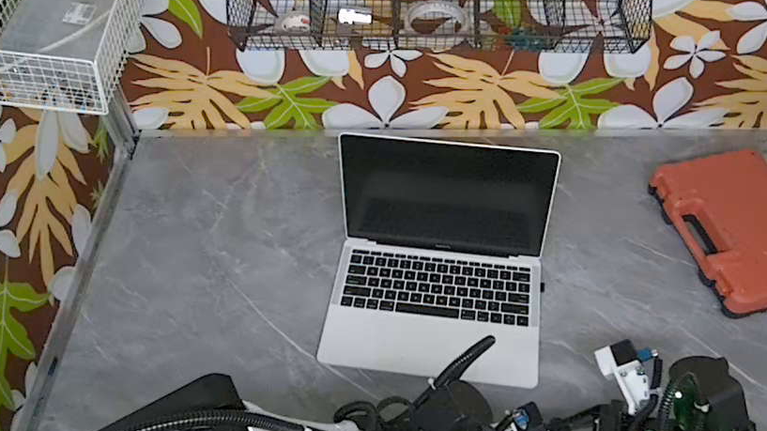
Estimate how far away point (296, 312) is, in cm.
100.7
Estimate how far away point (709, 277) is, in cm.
100.5
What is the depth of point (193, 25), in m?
1.088
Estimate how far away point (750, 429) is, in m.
0.676
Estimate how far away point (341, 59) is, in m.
1.148
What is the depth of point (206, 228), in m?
1.097
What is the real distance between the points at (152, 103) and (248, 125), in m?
0.169
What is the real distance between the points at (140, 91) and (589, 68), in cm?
76.8
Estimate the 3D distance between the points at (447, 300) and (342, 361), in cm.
17.4
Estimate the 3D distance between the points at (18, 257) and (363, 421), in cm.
59.0
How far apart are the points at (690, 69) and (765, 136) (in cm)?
22.1
